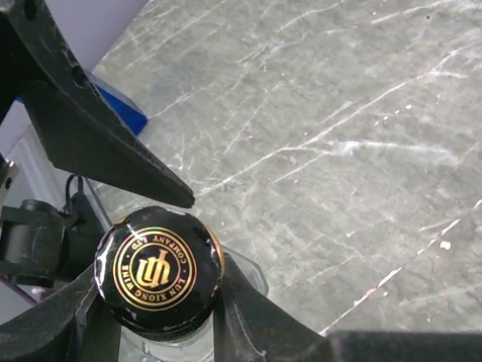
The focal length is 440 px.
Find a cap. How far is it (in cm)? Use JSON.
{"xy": [158, 260], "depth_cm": 10.4}
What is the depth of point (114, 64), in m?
0.647
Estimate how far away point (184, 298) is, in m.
0.097
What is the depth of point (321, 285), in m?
0.394
